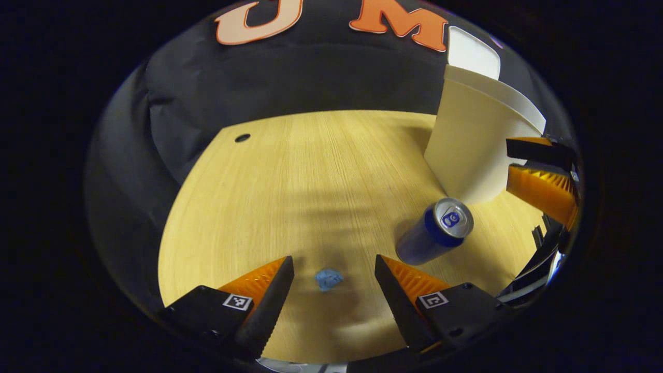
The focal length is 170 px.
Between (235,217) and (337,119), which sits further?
(337,119)

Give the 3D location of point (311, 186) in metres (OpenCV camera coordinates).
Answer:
(-0.033, -0.006, 0.270)

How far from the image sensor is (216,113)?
423mm

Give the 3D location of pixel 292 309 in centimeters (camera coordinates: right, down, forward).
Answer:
(-4.5, 15.7, 14.1)

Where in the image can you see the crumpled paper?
(328, 280)

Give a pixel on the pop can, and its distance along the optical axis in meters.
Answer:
[433, 231], 0.119 meters

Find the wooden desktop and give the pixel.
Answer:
[290,197]

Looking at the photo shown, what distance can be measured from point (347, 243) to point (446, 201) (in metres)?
0.132

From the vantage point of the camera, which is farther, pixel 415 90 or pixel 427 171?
pixel 415 90

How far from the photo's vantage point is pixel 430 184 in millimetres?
267

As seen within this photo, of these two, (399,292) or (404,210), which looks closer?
(399,292)

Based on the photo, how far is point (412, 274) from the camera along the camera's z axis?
3.85 inches

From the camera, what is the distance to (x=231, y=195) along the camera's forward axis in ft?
0.855

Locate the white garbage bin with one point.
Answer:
(469, 150)

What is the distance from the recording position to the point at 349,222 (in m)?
0.223

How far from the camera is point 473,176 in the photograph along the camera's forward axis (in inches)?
7.02

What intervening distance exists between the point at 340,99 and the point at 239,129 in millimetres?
349

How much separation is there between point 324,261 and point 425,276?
124 millimetres

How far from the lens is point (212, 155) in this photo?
35.6cm

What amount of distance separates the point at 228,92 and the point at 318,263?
23.77 inches

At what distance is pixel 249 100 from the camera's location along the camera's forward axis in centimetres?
42.7
